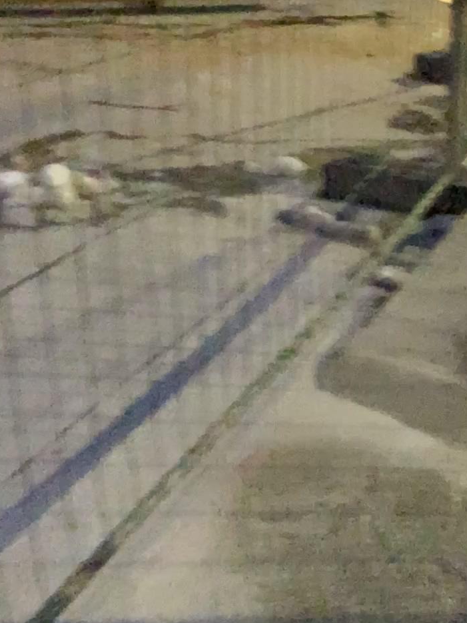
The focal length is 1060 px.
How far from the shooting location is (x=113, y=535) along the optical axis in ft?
7.62

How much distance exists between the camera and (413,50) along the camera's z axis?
353 centimetres

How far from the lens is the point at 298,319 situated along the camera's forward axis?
3250mm

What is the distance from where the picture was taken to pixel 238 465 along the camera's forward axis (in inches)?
101

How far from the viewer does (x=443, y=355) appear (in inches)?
118

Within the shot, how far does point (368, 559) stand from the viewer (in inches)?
87.9

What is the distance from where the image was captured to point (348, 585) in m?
2.17

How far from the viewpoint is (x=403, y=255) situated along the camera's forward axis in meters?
3.64

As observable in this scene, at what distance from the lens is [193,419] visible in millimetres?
2774
